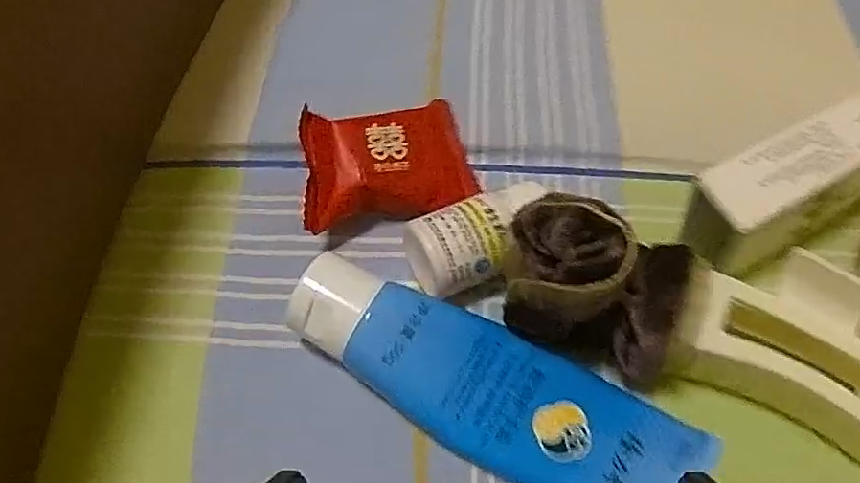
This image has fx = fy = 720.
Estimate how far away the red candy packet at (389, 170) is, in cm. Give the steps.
Actual span ≈ 3.7 cm
Opposite edges: (386, 112), (392, 217)
Span in pixels = √((392 - 386)² + (217 - 112)²) = 105 px
Depth = focal length · actual span / span in pixels = 720 · 3.7 / 105 = 25.4 cm
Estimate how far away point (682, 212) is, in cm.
26.6
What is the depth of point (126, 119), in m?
0.226
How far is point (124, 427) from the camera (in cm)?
20.2
